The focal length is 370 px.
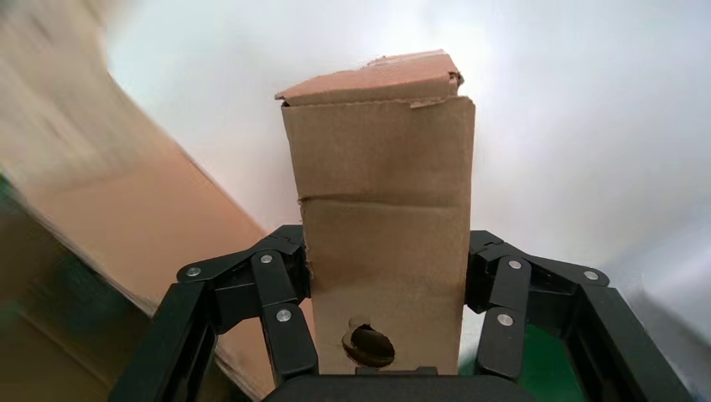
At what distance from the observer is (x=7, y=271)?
45.9 cm

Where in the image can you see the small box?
(381, 218)

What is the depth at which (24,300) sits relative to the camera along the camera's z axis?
0.459m

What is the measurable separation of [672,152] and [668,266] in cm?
16.0

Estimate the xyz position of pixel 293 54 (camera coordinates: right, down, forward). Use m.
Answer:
(-0.068, -0.162, 0.389)

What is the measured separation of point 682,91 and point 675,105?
15mm

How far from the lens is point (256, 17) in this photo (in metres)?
0.378

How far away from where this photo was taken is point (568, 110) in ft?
1.340

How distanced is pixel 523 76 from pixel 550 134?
0.247 ft

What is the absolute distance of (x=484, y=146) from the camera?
0.424 metres

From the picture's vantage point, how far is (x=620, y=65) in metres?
0.391

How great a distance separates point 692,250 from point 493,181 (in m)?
0.288

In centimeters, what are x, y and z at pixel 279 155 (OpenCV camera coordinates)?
(-9.0, -5.9, 42.8)

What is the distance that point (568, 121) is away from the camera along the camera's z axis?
1.354ft

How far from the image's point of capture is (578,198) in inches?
17.53
